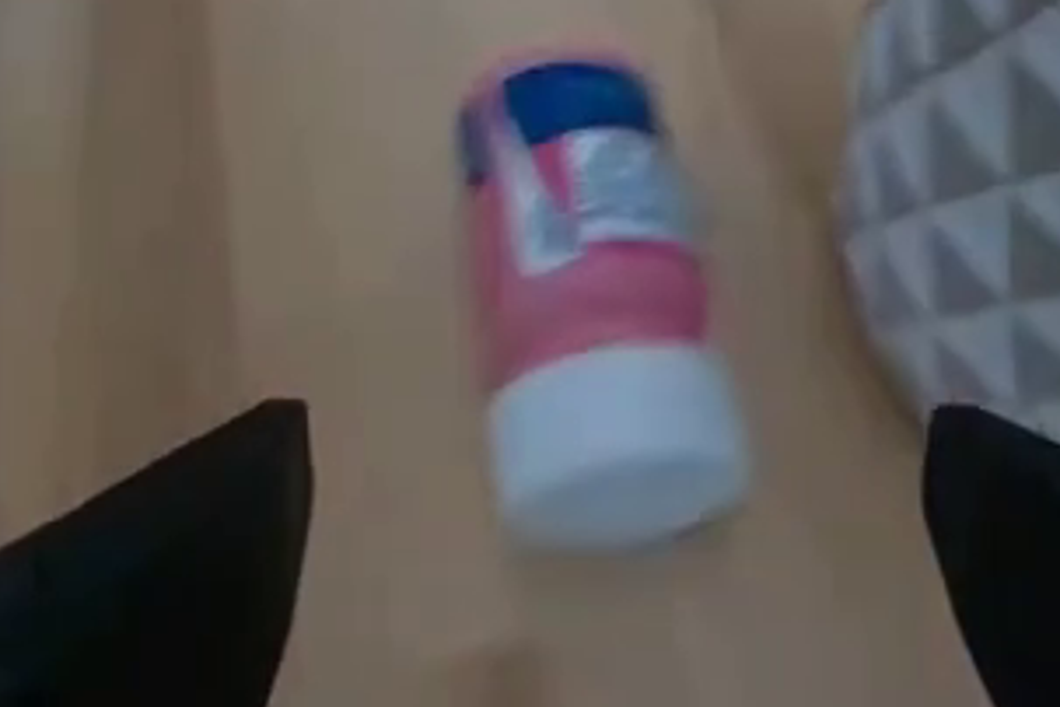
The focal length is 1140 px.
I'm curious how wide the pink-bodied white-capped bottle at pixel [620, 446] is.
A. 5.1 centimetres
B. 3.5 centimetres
B. 3.5 centimetres
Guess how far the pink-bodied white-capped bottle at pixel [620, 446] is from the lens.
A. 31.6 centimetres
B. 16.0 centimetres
B. 16.0 centimetres
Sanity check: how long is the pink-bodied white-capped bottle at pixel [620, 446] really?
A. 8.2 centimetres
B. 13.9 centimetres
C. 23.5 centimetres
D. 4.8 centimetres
A. 8.2 centimetres
